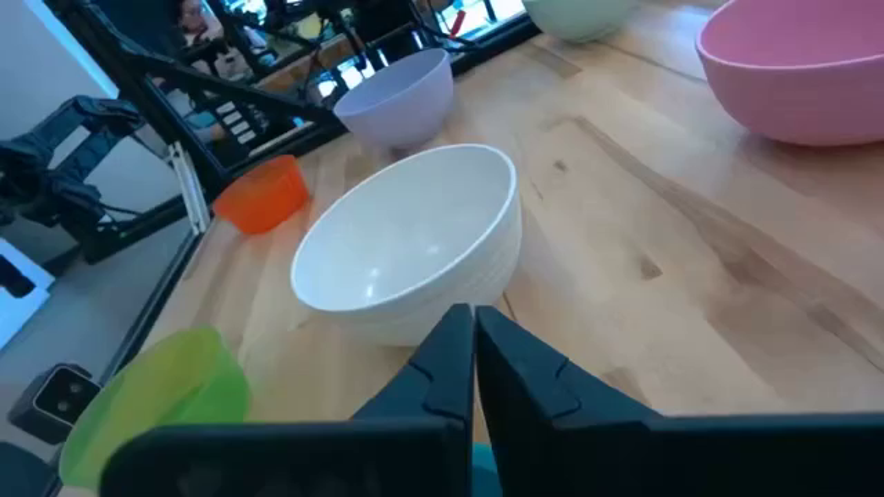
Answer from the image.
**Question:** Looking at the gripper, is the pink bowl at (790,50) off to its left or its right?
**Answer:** right

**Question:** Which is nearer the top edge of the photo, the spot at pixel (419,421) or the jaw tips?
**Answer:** the jaw tips

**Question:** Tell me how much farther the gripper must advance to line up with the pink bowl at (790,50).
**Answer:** 23.3 centimetres

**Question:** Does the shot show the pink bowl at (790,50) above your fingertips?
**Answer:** yes

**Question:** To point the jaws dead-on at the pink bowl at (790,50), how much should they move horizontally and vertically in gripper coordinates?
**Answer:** right 22.6 centimetres / up 7.4 centimetres

